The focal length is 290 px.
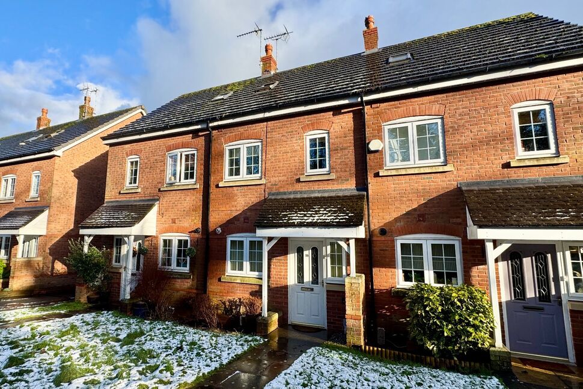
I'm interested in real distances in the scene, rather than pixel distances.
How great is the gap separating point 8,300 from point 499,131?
18929 mm

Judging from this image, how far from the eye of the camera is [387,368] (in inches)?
222

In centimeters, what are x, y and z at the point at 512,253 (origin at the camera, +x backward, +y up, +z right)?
(-669, -138, 514)

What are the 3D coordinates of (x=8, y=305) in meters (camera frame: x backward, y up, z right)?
(-11.21, -4.32, -11.05)

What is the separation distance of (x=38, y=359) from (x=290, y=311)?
582cm

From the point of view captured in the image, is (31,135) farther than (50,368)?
Yes

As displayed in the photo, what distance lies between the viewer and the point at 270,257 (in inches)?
349

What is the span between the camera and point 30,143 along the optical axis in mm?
17750

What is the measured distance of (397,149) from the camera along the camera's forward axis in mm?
8000

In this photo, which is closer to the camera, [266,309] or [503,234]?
[503,234]

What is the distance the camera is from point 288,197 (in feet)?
28.8

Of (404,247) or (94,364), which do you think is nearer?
(94,364)

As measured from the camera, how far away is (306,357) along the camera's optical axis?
6.11m

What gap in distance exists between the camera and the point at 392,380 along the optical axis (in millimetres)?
5180

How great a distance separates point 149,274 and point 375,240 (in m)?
7.61

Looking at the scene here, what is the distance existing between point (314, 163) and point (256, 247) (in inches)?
127

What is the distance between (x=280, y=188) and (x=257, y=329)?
13.4ft

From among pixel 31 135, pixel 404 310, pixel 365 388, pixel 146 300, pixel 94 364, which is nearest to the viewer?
pixel 365 388

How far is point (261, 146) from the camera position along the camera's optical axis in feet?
31.9

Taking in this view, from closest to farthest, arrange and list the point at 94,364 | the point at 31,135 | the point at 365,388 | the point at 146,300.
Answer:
the point at 365,388, the point at 94,364, the point at 146,300, the point at 31,135

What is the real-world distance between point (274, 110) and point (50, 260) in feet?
45.2

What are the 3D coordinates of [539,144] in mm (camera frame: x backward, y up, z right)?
(-6809, 1174, 5872)

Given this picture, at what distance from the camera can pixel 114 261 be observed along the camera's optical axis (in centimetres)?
1170
